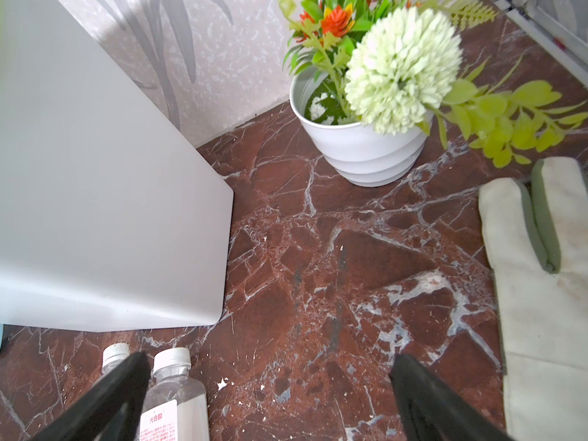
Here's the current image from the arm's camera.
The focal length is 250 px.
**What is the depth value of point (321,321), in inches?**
10.2 inches.

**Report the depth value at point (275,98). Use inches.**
18.4 inches.

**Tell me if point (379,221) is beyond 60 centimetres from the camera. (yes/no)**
No.

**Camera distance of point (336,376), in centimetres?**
23.3 centimetres.

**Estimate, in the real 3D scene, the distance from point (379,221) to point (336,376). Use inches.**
6.0 inches.

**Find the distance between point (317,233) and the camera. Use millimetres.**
303 millimetres.

